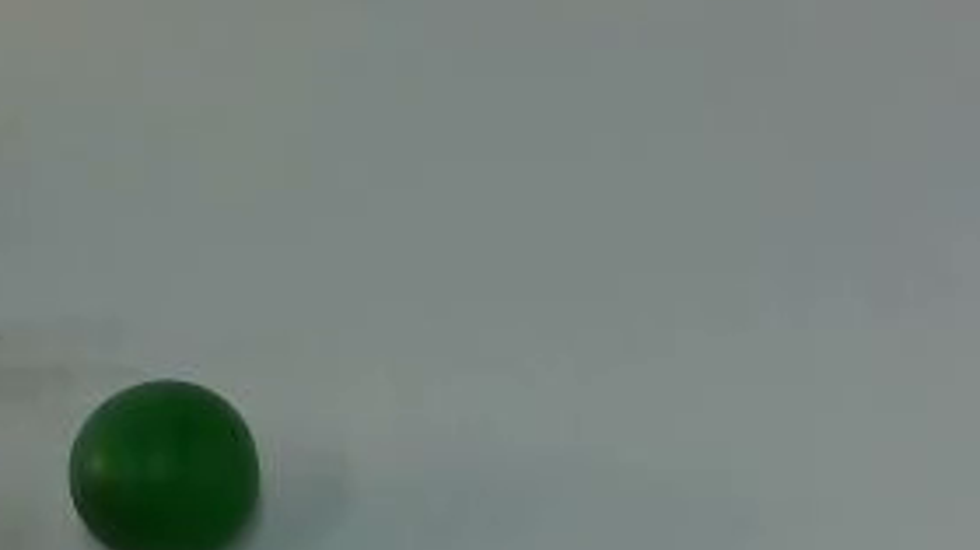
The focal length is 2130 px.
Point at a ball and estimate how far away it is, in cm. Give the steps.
Location: (162, 453)
Opposite edges: (71, 472), (257, 472)
Size in pixels = 257 - 71 = 186 px
Physical size ≈ 4.3 cm
Depth = focal length * physical size / size in pixels = 2130 * 4.3 / 186 = 49.2 cm
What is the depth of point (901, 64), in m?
0.615
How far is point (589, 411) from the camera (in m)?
0.533
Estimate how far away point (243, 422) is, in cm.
49.9
